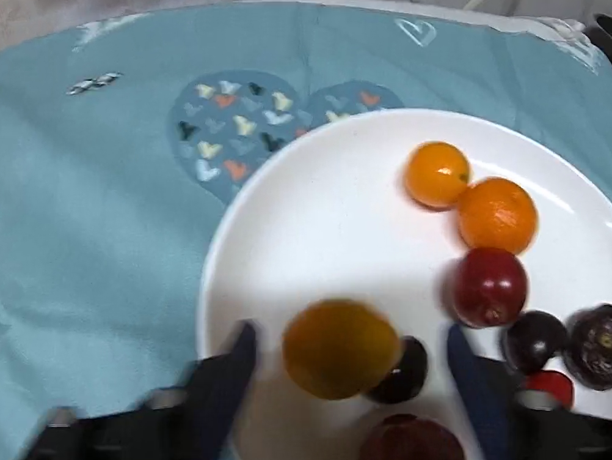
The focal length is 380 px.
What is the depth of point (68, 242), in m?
0.177
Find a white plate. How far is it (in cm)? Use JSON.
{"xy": [324, 220], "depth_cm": 20.1}
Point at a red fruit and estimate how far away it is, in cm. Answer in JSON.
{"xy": [490, 286], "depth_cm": 15.9}
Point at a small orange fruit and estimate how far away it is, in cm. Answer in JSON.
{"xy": [436, 176], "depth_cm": 20.1}
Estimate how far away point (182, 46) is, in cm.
28.8
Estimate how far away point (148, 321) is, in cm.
16.3
